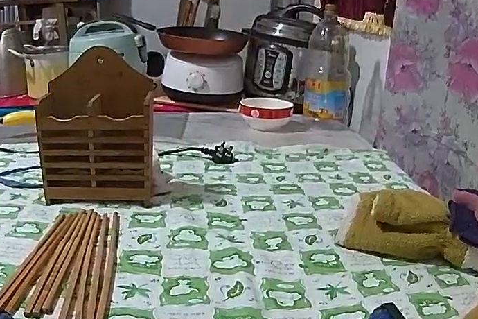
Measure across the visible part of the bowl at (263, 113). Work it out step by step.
Actual span ≈ 11.8 cm
Edges: (240, 114), (293, 114)
Span in pixels = 293 − 240 = 53 px
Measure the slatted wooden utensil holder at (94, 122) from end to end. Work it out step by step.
Actual span ≈ 20.4 cm
Edges: (93, 200), (95, 47)
Span in pixels = √((95 − 93)² + (200 − 47)²) = 153 px
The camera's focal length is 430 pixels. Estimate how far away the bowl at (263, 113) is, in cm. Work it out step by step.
Distance = focal length × actual span / span in pixels = 430 × 11.8 / 53 = 95.7 cm
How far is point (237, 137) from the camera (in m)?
0.895
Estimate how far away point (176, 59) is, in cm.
111.2
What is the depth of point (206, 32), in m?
1.208
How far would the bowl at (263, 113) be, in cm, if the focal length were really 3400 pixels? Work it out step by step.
Distance = focal length × actual span / span in pixels = 3400 × 11.8 / 53 = 757.0 cm
